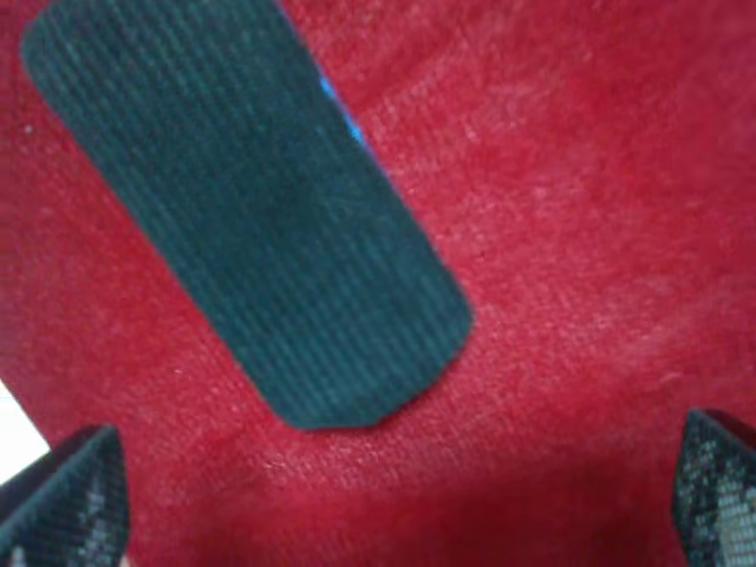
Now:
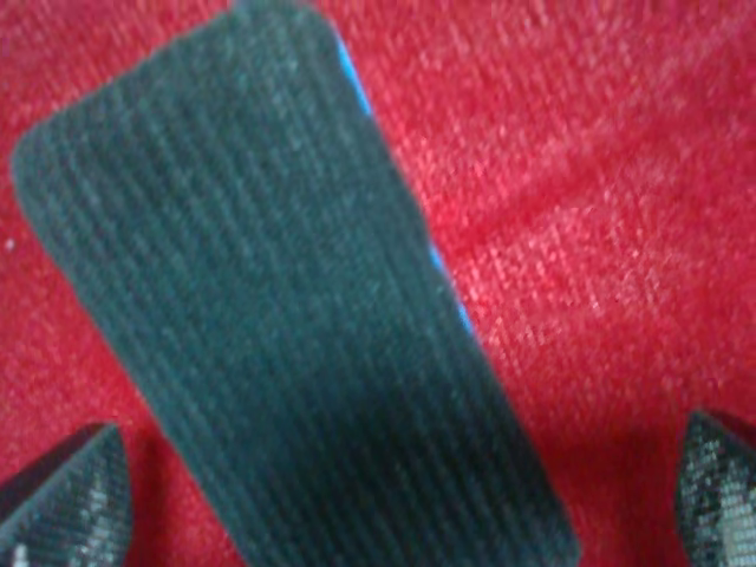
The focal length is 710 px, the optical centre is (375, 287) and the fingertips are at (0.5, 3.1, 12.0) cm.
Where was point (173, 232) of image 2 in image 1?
[129, 71]
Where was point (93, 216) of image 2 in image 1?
[77, 70]
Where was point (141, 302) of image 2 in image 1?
[116, 130]
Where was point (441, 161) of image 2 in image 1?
[335, 31]
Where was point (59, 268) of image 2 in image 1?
[60, 115]
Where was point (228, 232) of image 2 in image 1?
[167, 68]
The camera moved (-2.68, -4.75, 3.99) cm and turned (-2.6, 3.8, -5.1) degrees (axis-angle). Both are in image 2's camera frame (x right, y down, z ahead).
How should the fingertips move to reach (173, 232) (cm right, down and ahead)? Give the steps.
Match in image 1: (129, 71)
Lens distortion: small
With the camera's turn undone = (129, 71) rotated by (2.6, -3.8, 5.1) degrees = (93, 5)
Shift in y = 5 - 232 = -227 px
Pixels from centre = 5 - 287 = -282 px
Depth = (focal length × move down - pixels from centre × move ahead) / shift = (710 × (-4.75) - (-282) × 3.99) / (-227) = (-3372.5 - (-1125.18)) / (-227) = -2247.32 / (-227) = 9.9 cm
Right of the camera = (x - centre x) × depth / focal length = (173 - 375) × 9.9 / 710 = -2.8 cm
Down from the camera = (y - centre y) × depth / focal length = (232 - 287) × 9.9 / 710 = -0.8 cm
Offset = (right, down, depth) - fingertips = (-2.8, -0.8, 9.9) - (0.5, 3.1, 12.0) = (-3.3, -3.9, -2.1) cm
Between the fingers? no
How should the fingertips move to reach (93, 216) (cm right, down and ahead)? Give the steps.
Match in image 1: (77, 70)
Lens distortion: small
With the camera's turn undone = (77, 70) rotated by (2.6, -3.8, 5.1) degrees = (38, -2)
Shift in y = -2 - 216 = -218 px
Pixels from centre = -2 - 287 = -289 px
Depth = (focal length × move down - pixels from centre × move ahead) / shift = (710 × (-4.75) - (-289) × 3.99) / (-218) = (-3372.5 - (-1153.11)) / (-218) = -2219.39 / (-218) = 10.2 cm
Right of the camera = (x - centre x) × depth / focal length = (93 - 375) × 10.2 / 710 = -4.1 cm
Down from the camera = (y - centre y) × depth / focal length = (216 - 287) × 10.2 / 710 = -1.0 cm
Offset = (right, down, depth) - fingertips = (-4.1, -1.0, 10.2) - (0.5, 3.1, 12.0) = (-4.6, -4.1, -1.8) cm
Between the fingers? no
